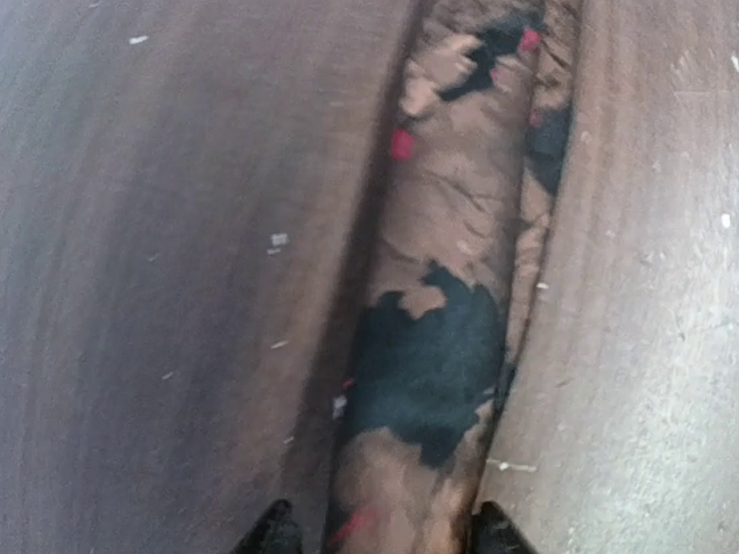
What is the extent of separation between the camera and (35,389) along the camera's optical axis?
142mm

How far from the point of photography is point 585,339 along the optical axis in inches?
4.01

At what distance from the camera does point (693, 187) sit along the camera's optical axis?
9.8 centimetres

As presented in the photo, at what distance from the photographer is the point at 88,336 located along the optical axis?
5.36 inches

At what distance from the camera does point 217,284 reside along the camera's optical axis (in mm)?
126

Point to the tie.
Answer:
[441,334]

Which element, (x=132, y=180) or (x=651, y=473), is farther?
(x=132, y=180)

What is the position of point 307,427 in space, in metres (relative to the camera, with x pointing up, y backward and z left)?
(-0.040, -0.115, 0.017)

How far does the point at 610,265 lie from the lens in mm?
102

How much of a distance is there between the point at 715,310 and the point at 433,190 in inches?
3.24

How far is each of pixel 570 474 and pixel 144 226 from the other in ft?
0.482

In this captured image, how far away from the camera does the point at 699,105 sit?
0.100m

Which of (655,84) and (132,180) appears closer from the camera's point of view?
(655,84)

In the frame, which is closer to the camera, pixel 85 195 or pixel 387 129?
pixel 387 129

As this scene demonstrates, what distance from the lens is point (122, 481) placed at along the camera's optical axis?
0.128 m

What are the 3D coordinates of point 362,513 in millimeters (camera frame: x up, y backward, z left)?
(-46, -80, 2)

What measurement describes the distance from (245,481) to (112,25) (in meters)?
0.190

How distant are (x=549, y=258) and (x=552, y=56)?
60 mm
